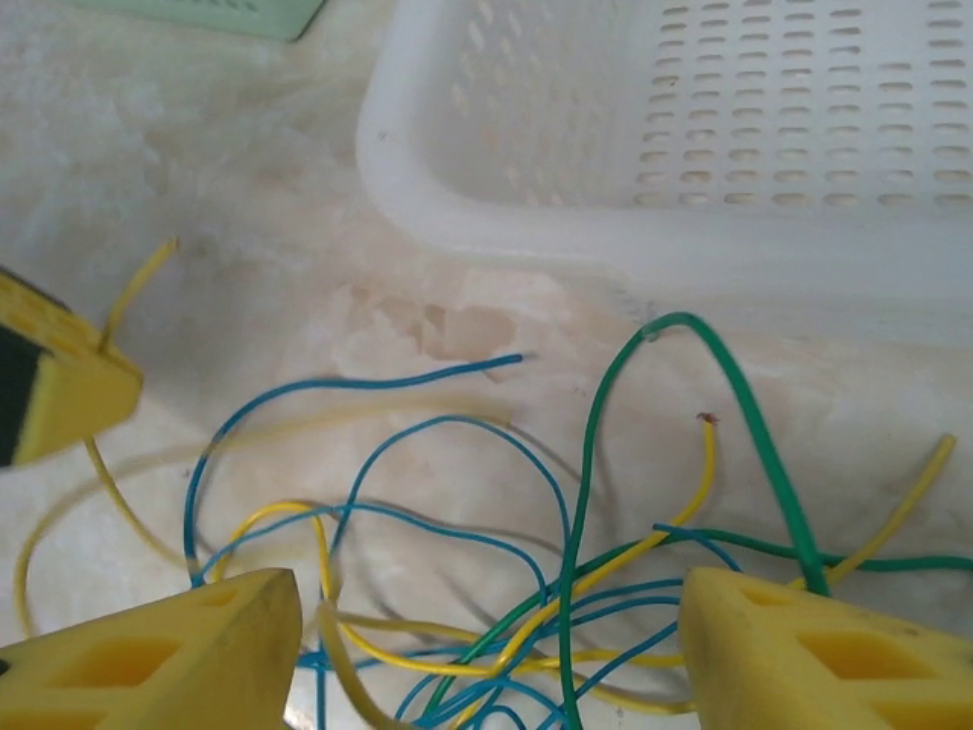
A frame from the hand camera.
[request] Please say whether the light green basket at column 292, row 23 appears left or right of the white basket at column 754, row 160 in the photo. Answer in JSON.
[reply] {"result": "left"}
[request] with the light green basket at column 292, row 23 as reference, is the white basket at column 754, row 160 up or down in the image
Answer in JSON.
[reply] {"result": "down"}
